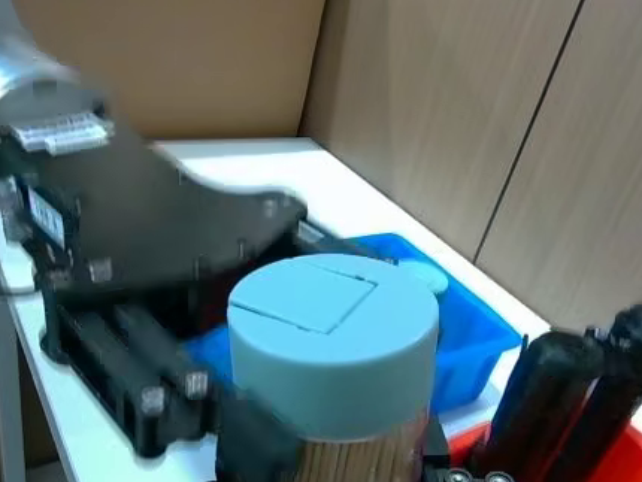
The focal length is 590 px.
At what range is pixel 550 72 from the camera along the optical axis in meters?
0.606

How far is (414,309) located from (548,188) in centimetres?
55.0

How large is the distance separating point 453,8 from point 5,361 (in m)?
0.750

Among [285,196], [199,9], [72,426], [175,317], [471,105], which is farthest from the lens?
[199,9]

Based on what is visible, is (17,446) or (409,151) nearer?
(409,151)

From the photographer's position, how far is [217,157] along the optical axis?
824 mm

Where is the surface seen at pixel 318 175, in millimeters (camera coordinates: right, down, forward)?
(-3, -94, 849)

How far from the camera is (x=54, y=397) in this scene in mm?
408

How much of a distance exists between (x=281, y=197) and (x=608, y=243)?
484 millimetres

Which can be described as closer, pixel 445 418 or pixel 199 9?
pixel 445 418

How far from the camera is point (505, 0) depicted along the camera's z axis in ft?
2.090

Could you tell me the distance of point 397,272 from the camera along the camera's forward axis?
13.9 centimetres

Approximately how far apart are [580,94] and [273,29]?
0.442 meters

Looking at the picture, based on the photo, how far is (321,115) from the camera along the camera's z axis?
3.037 ft

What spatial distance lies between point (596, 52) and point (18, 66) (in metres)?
0.532

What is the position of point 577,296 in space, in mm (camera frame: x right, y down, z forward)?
(267, 58, 612)

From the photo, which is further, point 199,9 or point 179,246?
point 199,9

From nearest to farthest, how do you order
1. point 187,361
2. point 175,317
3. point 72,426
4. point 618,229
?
point 187,361, point 175,317, point 72,426, point 618,229

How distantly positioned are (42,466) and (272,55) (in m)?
0.791

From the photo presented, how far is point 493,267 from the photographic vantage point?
27.34 inches

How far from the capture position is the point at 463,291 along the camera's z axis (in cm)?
51.7

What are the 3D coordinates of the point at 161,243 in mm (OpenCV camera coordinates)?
(-44, 1, 162)

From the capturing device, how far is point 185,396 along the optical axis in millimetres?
128
